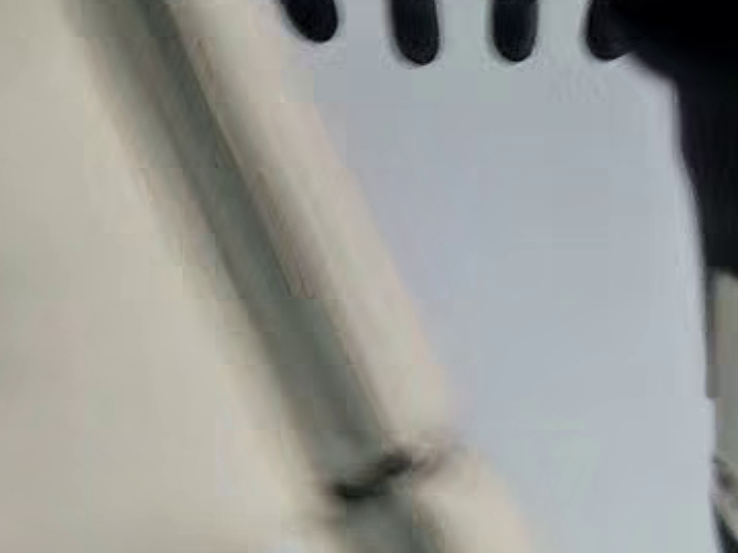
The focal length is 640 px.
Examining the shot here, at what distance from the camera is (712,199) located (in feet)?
0.23

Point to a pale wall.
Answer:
(499, 287)

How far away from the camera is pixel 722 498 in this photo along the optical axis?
0.10 metres

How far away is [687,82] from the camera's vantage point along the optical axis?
64 mm

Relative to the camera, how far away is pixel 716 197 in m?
0.07

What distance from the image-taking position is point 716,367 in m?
0.09

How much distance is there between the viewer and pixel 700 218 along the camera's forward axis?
0.08 metres
